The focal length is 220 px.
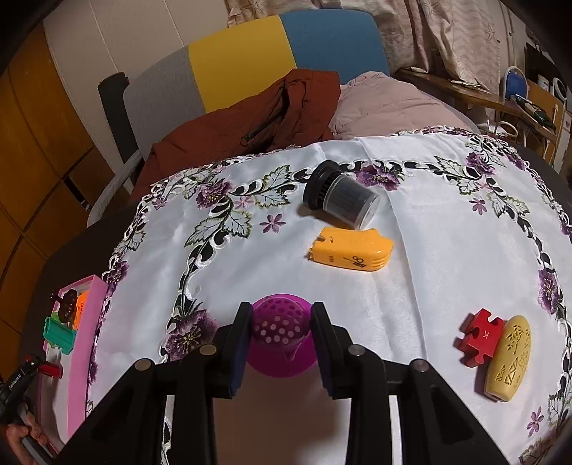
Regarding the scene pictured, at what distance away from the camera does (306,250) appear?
0.694 feet

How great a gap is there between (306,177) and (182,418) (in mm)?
288

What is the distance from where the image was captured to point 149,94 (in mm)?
628

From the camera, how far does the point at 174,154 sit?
57.2 centimetres

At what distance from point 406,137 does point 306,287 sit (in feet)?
1.095

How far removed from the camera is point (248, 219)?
0.255m

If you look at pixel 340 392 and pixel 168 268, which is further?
pixel 168 268

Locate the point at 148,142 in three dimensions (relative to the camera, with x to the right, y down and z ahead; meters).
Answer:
(-0.593, -0.481, 0.767)

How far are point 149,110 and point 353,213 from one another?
971 millimetres

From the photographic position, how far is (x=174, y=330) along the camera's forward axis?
0.608ft

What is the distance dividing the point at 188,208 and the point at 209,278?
0.148 m

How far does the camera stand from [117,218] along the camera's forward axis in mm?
384

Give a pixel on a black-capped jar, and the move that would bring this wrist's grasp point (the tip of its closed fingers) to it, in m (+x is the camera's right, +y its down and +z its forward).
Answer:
(340,195), offset (0.055, -0.088, 0.069)

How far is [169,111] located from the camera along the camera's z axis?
685 millimetres

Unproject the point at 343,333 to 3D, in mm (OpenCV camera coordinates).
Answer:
(28, 37, 91)

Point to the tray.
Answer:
(84,343)

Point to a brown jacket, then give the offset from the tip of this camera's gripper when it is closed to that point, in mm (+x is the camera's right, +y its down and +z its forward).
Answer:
(250, 122), offset (-86, -394, 407)

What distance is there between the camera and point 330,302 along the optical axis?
0.175 meters

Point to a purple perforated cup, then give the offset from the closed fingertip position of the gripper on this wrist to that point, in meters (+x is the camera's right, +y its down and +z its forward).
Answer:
(281, 336), offset (-0.001, 0.008, -0.022)

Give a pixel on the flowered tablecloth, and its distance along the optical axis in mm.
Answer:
[429, 250], 177 mm

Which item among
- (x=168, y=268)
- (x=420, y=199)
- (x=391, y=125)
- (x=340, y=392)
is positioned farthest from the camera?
(x=391, y=125)

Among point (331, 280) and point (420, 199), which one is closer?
point (331, 280)

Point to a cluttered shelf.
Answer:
(518, 97)
